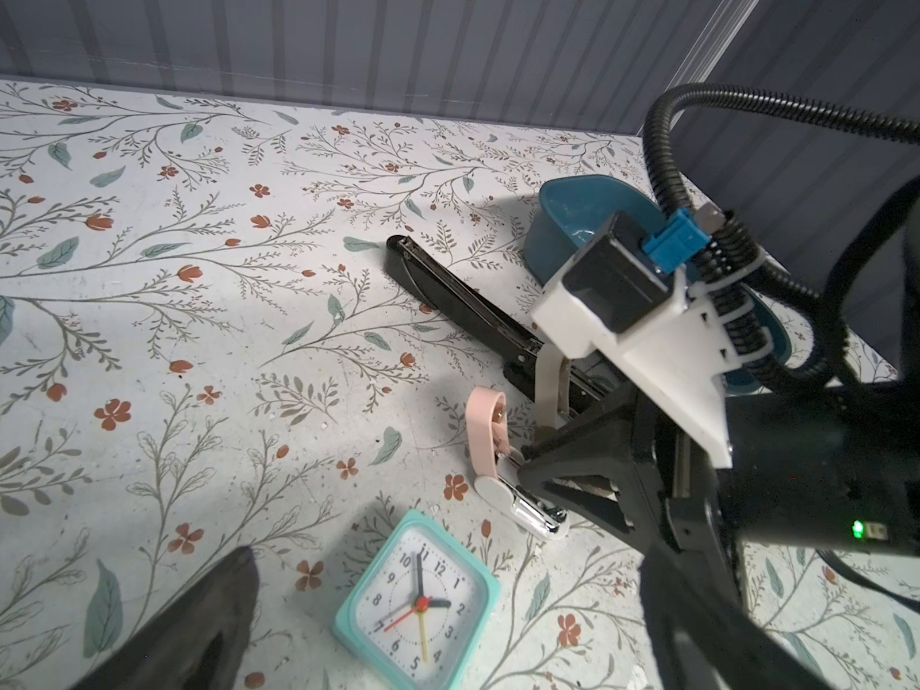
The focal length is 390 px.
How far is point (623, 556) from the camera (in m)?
0.254
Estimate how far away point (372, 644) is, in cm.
17.1
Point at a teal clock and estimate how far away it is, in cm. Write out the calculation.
Pixel: (414, 612)
Endpoints: (366, 570), (476, 647)
Size in pixels = √((476 − 366)² + (647 − 570)²) = 134 px
Physical size ≈ 6.0 cm
Distance = focal length × physical size ÷ size in pixels = 390 × 6.0 ÷ 134 = 17.5 cm
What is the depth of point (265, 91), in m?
0.465
